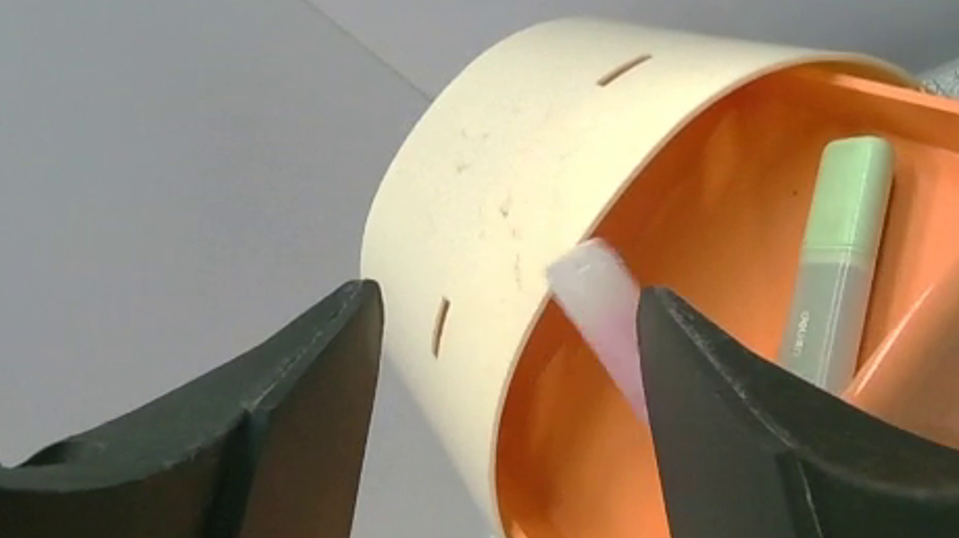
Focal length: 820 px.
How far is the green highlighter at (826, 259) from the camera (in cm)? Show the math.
Physical span ≈ 2.2 cm
Edges: (801, 254), (874, 269)
Span in pixels = √((874 - 801)² + (269 - 254)²) = 75 px
Distance = focal length · physical span / span in pixels = 820 · 2.2 / 75 = 24.1 cm
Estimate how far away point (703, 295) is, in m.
0.30
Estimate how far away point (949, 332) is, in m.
0.16
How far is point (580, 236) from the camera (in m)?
0.24
